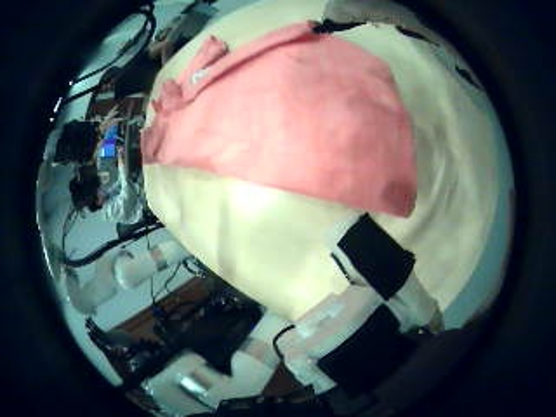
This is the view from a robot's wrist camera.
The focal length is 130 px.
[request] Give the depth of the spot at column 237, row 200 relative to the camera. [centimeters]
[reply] In camera coordinates, the spot at column 237, row 200 has a depth of 22.2 cm.
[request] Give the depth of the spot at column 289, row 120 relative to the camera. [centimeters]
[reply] In camera coordinates, the spot at column 289, row 120 has a depth of 12.7 cm.
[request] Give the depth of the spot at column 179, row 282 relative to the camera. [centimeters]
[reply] In camera coordinates, the spot at column 179, row 282 has a depth of 133.3 cm.
